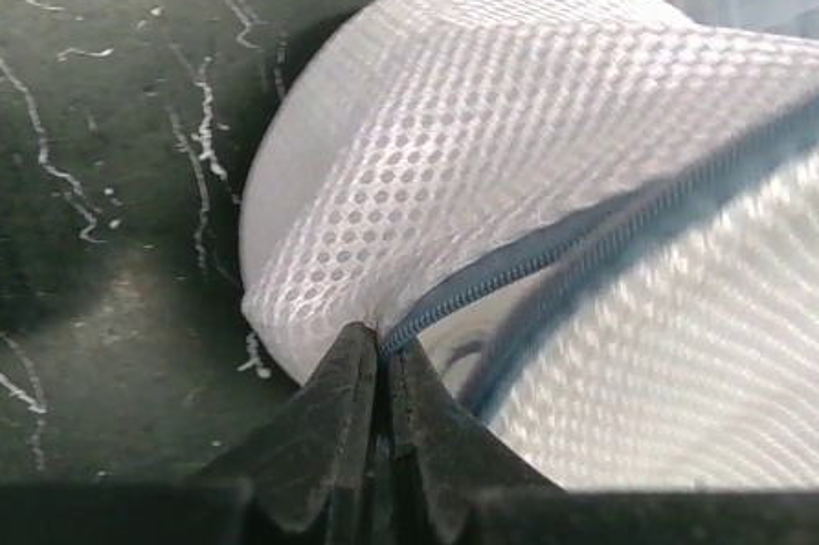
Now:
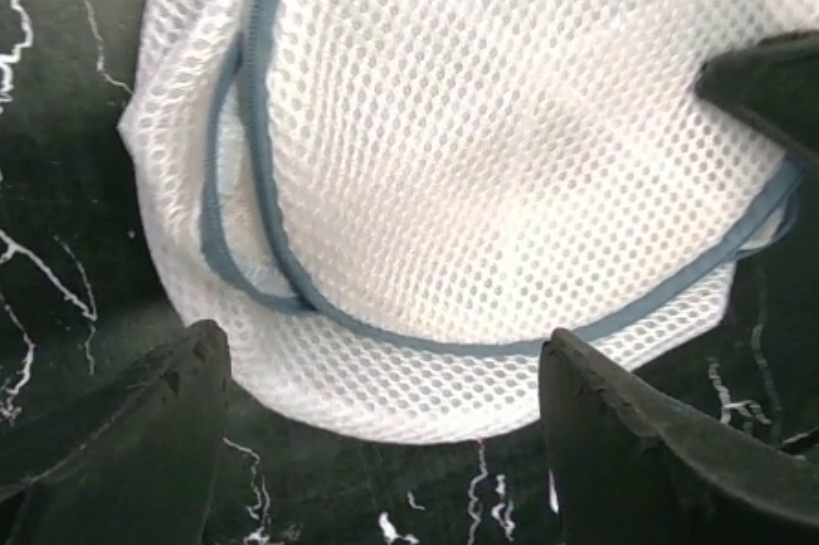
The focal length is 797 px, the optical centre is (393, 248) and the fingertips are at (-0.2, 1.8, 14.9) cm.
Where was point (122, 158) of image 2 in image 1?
[69, 251]
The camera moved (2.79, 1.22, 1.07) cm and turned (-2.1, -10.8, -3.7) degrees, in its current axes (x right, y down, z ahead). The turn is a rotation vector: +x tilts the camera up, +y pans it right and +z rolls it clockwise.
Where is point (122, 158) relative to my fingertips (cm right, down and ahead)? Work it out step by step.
Match in image 1: (69, 251)
Lens distortion: small
Corrected for the turn = (69, 251) rotated by (2.1, 10.8, 3.7) degrees = (234, 207)
Parallax in x = 234 − 122 = 112 px
Pixels from centre = 234 − 393 = -159 px
Depth = (focal length × move right − pixels from centre × move ahead) / parallax = (797 × 2.79 − (-159) × 1.07) / 112 = (2223.63 − (-170.13)) / 112 = 2393.76 / 112 = 21.4 cm
Right of the camera = (x − centre x) × depth / focal length = (122 − 393) × 21.4 / 797 = -7.3 cm
Down from the camera = (y − centre y) × depth / focal length = (158 − 248) × 21.4 / 797 = -2.4 cm
Offset = (right, down, depth) − fingertips = (-7.3, -2.4, 21.4) − (-0.2, 1.8, 14.9) = (-7.1, -4.2, 6.5) cm
Would the fingertips close on that exact spot? no
